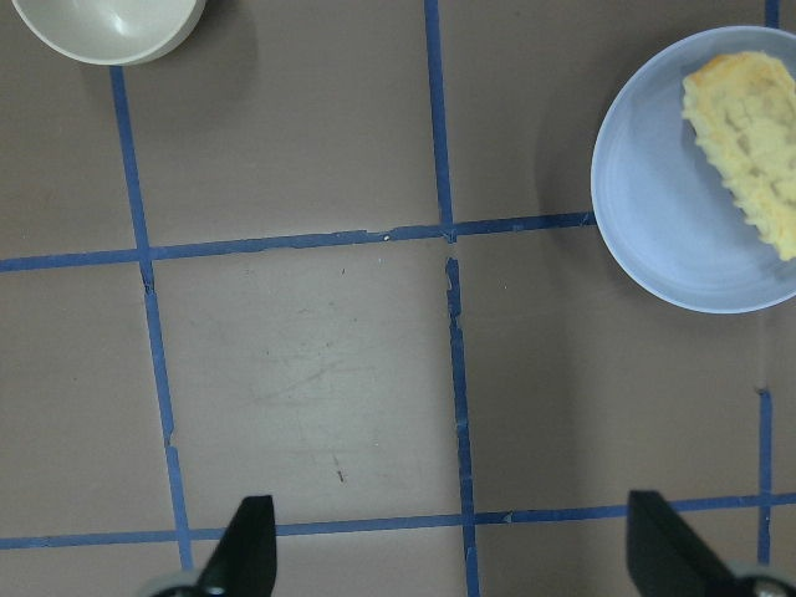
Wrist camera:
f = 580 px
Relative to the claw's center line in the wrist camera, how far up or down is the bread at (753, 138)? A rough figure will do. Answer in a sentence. In gripper coordinates, the vertical delta from the gripper's pointing axis to the bread at (753, 138) is 140 mm up.
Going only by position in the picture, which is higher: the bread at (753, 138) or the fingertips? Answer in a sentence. In the picture, the bread at (753, 138) appears higher than the fingertips.
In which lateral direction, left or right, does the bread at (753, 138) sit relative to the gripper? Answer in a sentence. To reach the bread at (753, 138), the hand has to go right.
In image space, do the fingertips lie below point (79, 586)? No.
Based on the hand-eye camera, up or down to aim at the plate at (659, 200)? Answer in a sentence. In the wrist camera frame, the gripper points at the plate at (659, 200) by going up.
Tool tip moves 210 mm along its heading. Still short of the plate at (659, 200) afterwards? yes
